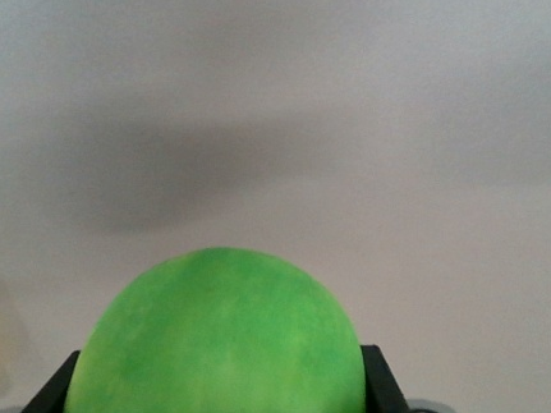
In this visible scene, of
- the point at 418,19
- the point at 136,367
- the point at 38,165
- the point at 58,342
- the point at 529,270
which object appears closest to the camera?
the point at 136,367

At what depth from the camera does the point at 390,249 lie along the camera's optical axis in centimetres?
34.2

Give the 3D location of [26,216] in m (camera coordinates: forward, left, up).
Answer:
(0.344, 0.177, -0.007)

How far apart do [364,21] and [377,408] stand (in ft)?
0.67

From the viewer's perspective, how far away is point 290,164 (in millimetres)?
310

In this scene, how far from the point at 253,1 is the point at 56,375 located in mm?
204

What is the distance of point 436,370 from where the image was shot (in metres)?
0.40

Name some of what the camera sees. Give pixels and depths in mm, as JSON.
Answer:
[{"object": "apple", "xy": [217, 371], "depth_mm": 105}]

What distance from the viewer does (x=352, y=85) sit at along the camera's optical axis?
0.28 meters

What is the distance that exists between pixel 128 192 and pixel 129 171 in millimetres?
16

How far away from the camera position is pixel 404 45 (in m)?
0.27

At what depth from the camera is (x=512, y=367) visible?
0.40 metres

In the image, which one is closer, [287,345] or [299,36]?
[287,345]

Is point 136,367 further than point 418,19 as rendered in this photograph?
No

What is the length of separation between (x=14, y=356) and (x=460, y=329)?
370mm

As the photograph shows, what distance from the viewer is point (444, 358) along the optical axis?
0.40 metres

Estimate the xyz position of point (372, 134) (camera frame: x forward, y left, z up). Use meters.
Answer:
(0.296, -0.058, 0.043)

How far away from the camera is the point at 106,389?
0.357 feet
